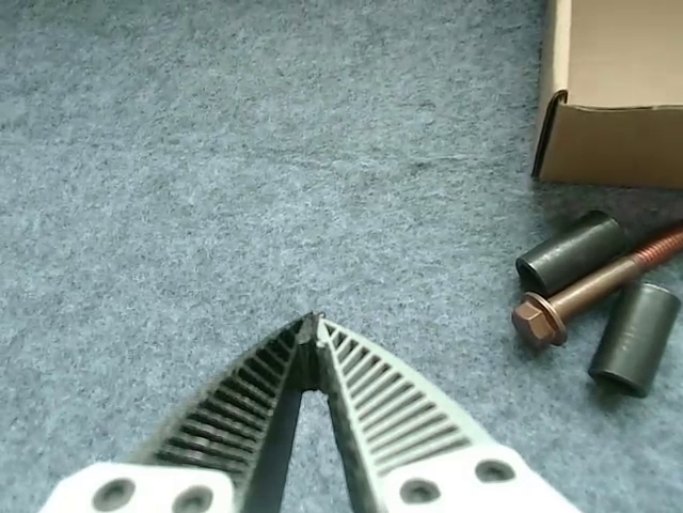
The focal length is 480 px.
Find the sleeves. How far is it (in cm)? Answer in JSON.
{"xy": [570, 251], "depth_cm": 16.8}
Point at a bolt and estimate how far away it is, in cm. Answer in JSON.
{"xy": [587, 295], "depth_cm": 16.6}
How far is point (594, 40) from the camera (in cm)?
21.8
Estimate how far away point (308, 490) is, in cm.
17.1
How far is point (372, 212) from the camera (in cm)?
21.1
